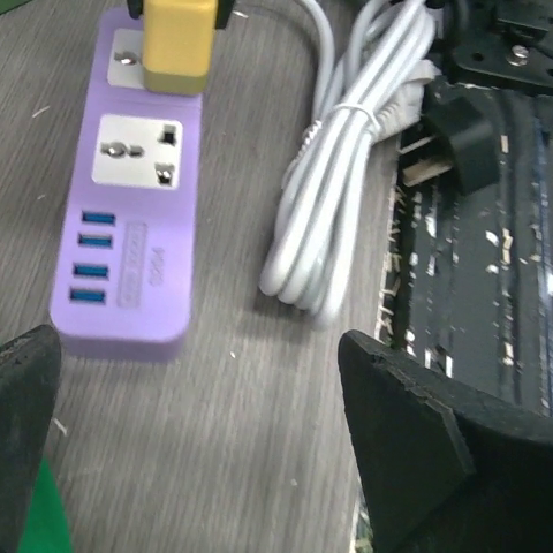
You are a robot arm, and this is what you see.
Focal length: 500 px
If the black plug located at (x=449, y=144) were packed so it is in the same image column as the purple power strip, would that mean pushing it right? no
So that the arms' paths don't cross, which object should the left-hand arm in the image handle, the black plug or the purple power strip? the purple power strip
